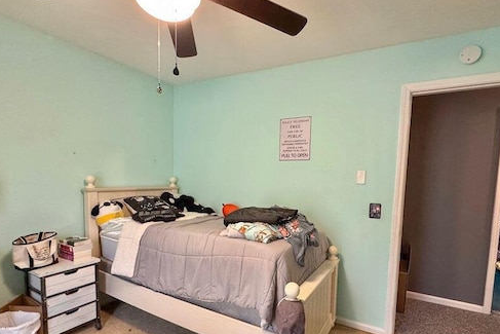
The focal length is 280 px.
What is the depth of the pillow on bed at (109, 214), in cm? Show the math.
Edge pixels: (92, 217), (122, 204)
Physical span ≈ 29.3 cm
Span in pixels = √((122 - 92)² + (217 - 204)²) = 33 px
Depth = focal length × physical span / span in pixels = 280 × 29.3 / 33 = 248.6 cm
